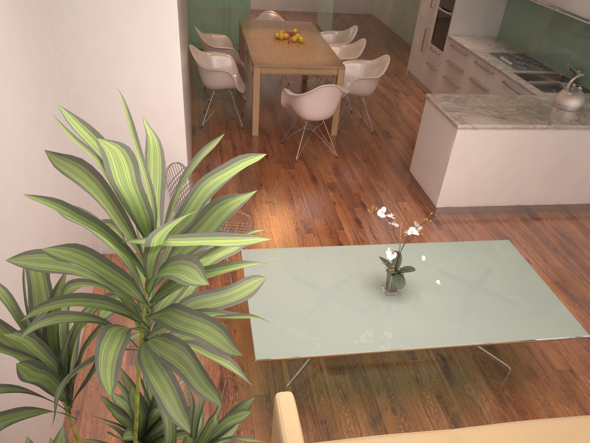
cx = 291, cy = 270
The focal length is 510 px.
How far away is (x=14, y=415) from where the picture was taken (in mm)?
1454

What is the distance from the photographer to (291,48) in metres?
6.08

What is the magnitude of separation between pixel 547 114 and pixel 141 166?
4.55 m

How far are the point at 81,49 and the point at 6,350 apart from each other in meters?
2.35

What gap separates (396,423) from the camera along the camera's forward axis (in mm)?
2948

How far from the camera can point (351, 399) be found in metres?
3.06

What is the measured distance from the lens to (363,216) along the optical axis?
15.5ft

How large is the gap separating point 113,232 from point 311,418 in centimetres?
209

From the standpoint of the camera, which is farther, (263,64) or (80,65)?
(263,64)

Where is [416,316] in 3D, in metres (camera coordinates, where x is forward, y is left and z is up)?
(2.85, -0.70, -0.25)

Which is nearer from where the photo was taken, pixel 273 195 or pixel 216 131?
pixel 273 195

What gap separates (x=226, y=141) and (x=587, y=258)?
386cm

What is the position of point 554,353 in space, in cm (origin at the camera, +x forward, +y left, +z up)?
(349, -180, -57)

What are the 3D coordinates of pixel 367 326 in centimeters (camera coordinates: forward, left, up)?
(276, -41, -30)

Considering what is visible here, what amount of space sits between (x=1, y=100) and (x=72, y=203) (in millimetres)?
1137

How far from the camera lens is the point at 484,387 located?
10.5ft

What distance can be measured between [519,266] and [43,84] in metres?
3.02

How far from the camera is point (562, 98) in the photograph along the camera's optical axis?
4.71 metres

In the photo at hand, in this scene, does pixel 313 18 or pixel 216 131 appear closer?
pixel 216 131

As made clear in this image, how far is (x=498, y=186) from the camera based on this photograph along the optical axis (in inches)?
186

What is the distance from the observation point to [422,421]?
2973 millimetres

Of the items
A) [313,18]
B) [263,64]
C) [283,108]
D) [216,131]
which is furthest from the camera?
[313,18]

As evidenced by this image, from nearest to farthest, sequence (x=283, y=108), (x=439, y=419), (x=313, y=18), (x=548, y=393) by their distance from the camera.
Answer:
1. (x=439, y=419)
2. (x=548, y=393)
3. (x=283, y=108)
4. (x=313, y=18)
